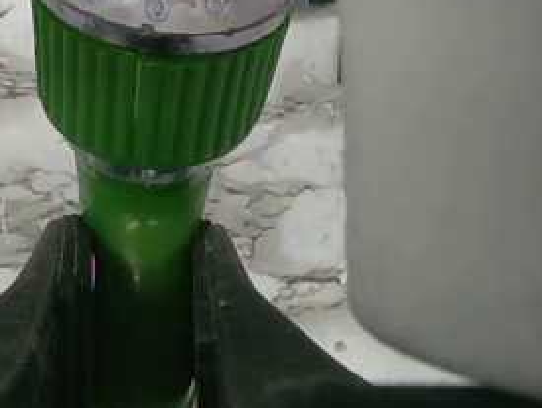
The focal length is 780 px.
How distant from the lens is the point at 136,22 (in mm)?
94

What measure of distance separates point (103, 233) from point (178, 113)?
30mm

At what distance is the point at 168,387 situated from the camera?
0.131 m

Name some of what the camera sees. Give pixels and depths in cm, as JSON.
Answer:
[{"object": "bright green faucet", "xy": [158, 83], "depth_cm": 10.0}]

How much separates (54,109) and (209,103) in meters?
0.024

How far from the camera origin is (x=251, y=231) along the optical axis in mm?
426

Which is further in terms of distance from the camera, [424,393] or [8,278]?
[8,278]

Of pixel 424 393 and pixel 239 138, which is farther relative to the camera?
pixel 239 138

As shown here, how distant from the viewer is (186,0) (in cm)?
9.7

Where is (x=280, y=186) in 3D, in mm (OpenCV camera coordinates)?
(5, -10, 425)

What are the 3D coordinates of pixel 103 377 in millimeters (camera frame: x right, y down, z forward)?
(-24, 25, 112)

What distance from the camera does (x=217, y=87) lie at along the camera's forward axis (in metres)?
0.104

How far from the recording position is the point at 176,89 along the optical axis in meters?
0.101

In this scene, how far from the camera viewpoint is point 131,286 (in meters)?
0.125

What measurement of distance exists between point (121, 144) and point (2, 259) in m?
0.350

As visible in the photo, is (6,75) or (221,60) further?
(6,75)

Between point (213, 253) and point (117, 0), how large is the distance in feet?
0.142

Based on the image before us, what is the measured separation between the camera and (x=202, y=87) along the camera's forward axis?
0.103 m
